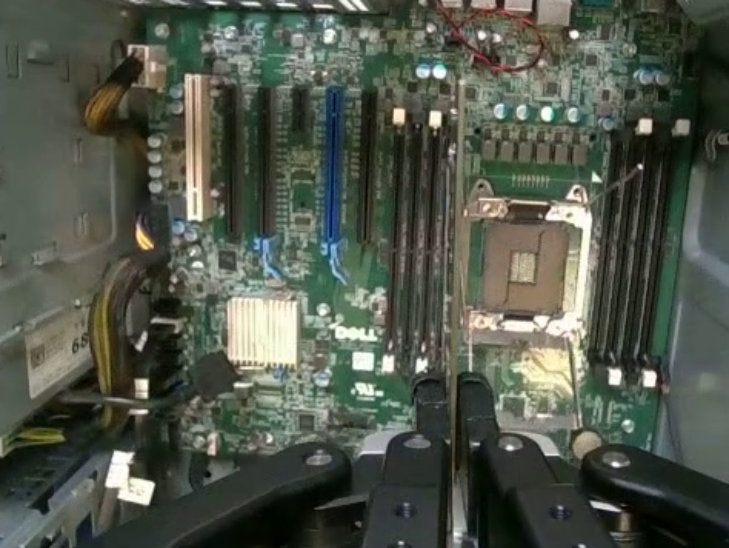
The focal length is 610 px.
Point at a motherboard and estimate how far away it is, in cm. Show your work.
Position in the image: (394, 208)
Edge pixels: (172, 223), (682, 213)
Apparent size = sqrt((682 - 172)**2 + (223 - 213)**2) = 510 px
True size ~ 30.5 cm
Distance = focal length * true size / apparent size = 610 * 30.5 / 510 = 36.5 cm
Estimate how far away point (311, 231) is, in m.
0.37
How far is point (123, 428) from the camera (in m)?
0.35
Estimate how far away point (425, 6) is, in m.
0.34
